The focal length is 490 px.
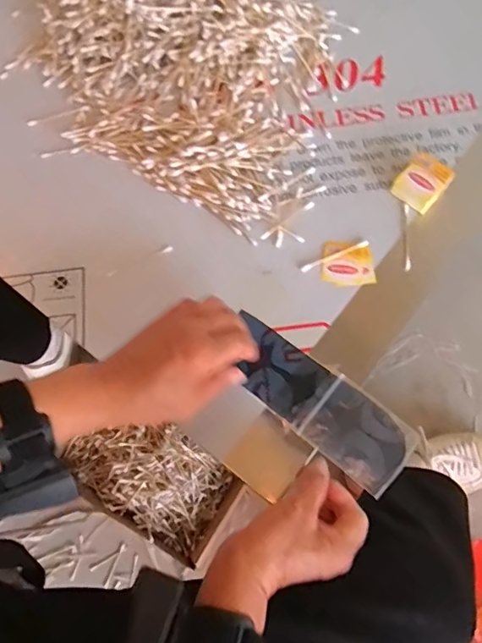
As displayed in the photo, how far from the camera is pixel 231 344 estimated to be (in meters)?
0.375

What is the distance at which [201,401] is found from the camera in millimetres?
372

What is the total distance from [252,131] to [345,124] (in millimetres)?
104

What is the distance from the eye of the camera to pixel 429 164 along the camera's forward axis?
0.484 meters

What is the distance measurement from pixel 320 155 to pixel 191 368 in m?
0.296

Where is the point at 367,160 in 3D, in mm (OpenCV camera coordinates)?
(134, -171, 518)

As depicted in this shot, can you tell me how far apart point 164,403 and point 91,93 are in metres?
0.390

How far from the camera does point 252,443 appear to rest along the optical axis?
43.1 cm

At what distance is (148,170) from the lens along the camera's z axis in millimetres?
514

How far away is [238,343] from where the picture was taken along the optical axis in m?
0.381

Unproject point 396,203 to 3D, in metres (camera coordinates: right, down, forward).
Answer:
(0.159, -0.121, 0.499)

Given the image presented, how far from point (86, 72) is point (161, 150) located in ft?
0.455

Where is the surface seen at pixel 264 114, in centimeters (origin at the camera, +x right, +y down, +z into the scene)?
(2.5, -22.5, 53.3)

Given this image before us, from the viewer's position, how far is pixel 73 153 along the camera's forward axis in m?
0.533

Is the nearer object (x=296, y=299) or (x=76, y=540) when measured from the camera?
(x=296, y=299)

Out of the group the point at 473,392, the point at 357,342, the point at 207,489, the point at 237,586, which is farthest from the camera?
the point at 473,392

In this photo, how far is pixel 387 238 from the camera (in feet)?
1.599

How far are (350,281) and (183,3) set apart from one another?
1.157 ft

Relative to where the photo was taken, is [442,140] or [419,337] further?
[419,337]

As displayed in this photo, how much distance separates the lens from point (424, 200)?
479mm

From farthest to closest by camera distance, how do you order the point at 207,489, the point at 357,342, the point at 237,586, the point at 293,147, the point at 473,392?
the point at 473,392, the point at 207,489, the point at 293,147, the point at 357,342, the point at 237,586

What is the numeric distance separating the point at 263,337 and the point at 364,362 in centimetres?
9.6

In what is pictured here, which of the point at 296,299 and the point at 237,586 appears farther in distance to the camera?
the point at 296,299
